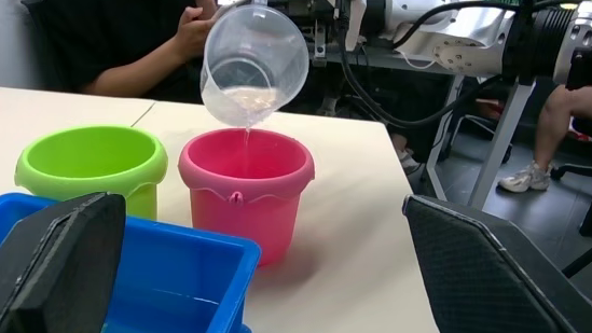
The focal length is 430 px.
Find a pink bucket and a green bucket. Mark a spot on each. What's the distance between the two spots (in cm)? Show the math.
Pink bucket: at (246, 190), depth: about 31.5 cm
Green bucket: at (78, 162), depth: about 38.9 cm
Difference across the image: about 15.8 cm
Depth difference = 38.9 - 31.5 = 7.4 cm
Straight-line distance = sqrt(difference across the image^2 + depth difference^2) = sqrt(15.8^2 + 7.4^2) = 17.4 cm
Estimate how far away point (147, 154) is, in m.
0.38
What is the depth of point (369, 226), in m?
0.43
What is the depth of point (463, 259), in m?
0.08
